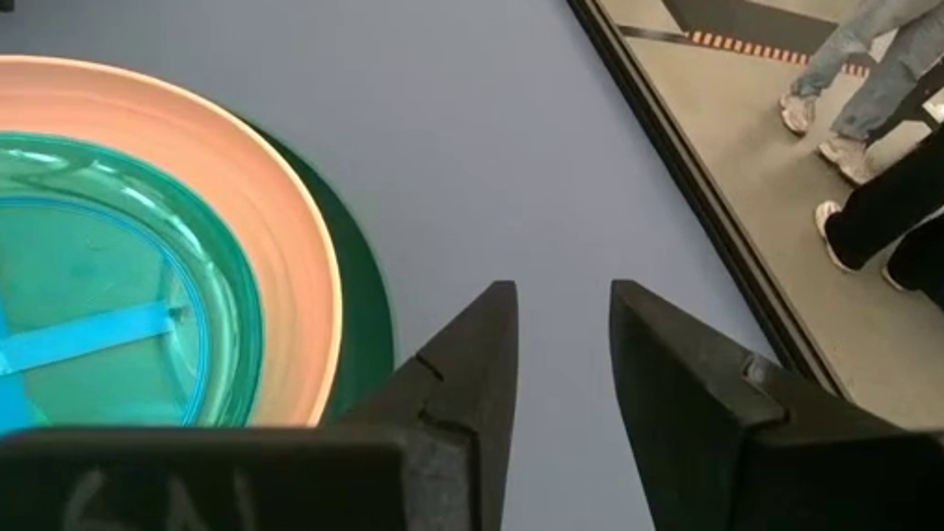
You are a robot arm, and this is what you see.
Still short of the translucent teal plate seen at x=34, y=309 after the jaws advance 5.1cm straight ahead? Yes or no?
Yes
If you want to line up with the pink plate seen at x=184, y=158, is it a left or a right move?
left
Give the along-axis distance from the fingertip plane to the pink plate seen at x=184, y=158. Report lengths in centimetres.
12.2
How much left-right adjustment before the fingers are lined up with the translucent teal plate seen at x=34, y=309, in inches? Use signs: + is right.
-6.4
